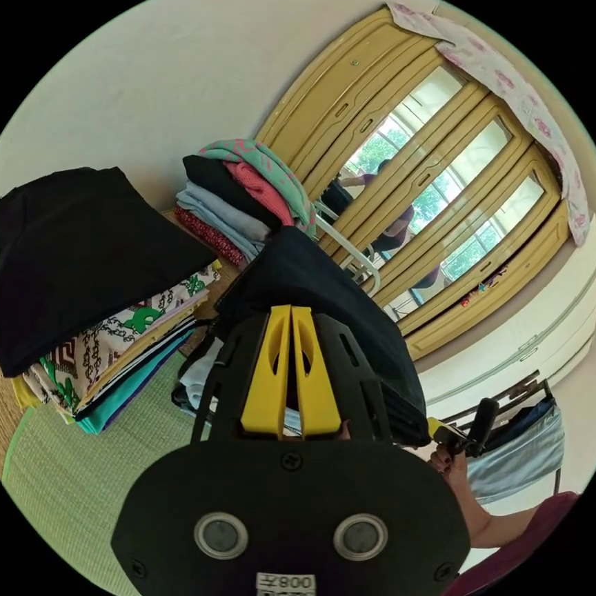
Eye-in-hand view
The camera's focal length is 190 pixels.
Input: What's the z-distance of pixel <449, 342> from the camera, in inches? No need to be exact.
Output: 53 inches
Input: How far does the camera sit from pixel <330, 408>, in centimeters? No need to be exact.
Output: 7 centimeters
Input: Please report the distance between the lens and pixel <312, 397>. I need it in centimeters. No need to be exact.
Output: 7 centimeters
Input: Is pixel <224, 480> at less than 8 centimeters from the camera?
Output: yep
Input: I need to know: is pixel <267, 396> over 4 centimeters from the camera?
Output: yep
